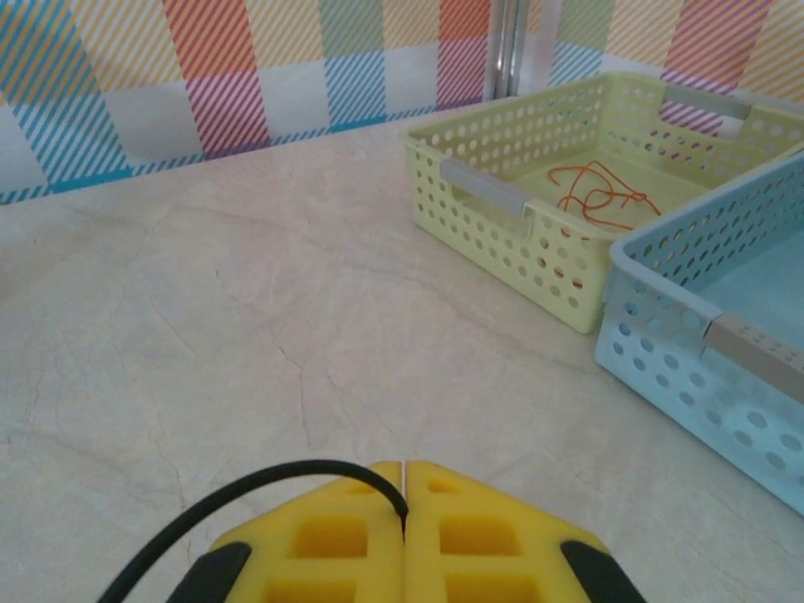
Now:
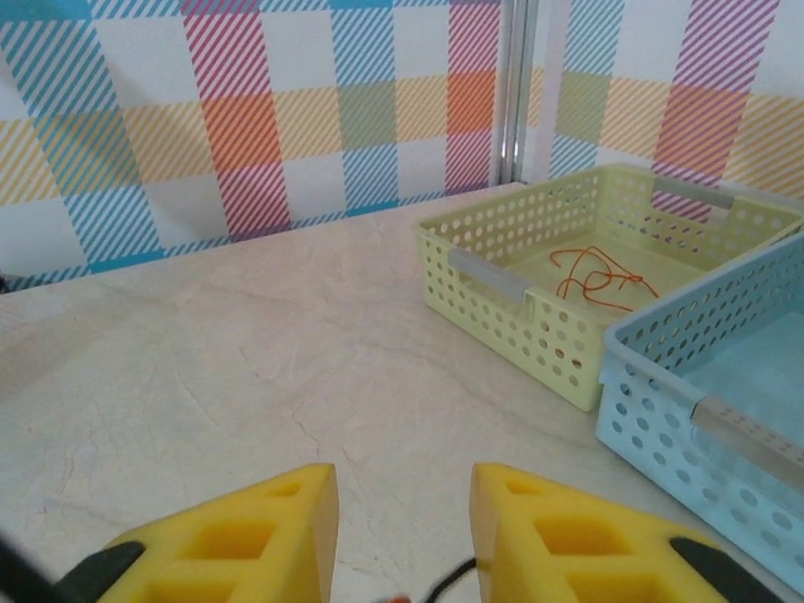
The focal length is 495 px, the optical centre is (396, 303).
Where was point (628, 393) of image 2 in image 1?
[633, 313]
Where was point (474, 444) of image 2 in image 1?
[466, 367]
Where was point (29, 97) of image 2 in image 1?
out of view
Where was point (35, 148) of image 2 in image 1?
out of view
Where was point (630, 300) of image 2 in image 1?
[631, 220]
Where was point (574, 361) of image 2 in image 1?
[575, 280]
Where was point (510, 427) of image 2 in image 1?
[504, 351]
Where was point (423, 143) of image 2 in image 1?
[413, 51]
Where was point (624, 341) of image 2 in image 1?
[633, 256]
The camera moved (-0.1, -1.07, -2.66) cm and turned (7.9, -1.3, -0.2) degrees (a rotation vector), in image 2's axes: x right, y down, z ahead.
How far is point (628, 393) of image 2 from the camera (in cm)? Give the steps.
In image 1: (633, 313)
Lens distortion: small
Without the rotation = (633, 313) rotated by (-7.9, 1.3, 0.2) degrees = (650, 383)
Shift in x = 650 - 628 = 22 px
Pixels from centre = 650 - 396 = 254 px
Depth = (focal length × move right - pixels from centre × move ahead) / shift = (495 × (-0.1) - 254 × (-2.66)) / 22 = (-49.5 - (-675.64)) / 22 = 626.14 / 22 = 28.5 cm
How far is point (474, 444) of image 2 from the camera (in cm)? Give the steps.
In image 1: (466, 367)
Lens distortion: small
Without the rotation = (466, 367) rotated by (-7.9, 1.3, 0.2) degrees = (479, 439)
Shift in x = 479 - 474 = 5 px, too small to triangulate
Depth by eye ≈ 32.6 cm
